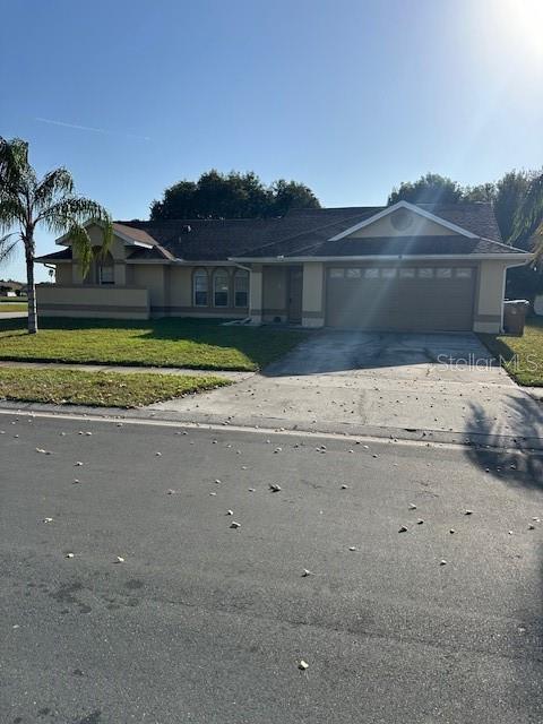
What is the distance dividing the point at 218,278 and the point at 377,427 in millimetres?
18456

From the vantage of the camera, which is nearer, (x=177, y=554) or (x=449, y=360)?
(x=177, y=554)

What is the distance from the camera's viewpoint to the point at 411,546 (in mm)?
3850

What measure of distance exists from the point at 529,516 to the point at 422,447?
2102mm

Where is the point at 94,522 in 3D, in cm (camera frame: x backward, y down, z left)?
(-418, 127, 140)

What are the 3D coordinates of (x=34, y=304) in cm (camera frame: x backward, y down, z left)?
(-1730, -187, 778)

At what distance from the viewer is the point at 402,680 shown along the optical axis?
250 cm

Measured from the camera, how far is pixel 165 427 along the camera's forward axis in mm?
7242

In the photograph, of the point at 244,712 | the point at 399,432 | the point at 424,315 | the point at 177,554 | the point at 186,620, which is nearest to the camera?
the point at 244,712

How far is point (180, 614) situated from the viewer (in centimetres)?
301

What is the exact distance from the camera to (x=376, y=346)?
15672 mm

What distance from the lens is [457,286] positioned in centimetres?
1891

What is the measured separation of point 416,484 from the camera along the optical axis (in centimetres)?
514

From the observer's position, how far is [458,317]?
19.1m

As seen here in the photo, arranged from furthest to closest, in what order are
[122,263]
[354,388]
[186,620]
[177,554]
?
[122,263], [354,388], [177,554], [186,620]

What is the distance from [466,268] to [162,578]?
17.8 m

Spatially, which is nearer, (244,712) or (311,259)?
(244,712)

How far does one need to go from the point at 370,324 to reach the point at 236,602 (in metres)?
17.7

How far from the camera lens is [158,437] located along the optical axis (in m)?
6.70

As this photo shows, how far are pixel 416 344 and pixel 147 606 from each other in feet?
46.6

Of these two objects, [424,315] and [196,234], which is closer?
[424,315]

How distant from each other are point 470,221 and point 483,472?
63.8ft

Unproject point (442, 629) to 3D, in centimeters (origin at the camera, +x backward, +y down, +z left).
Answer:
(-290, 147, -94)
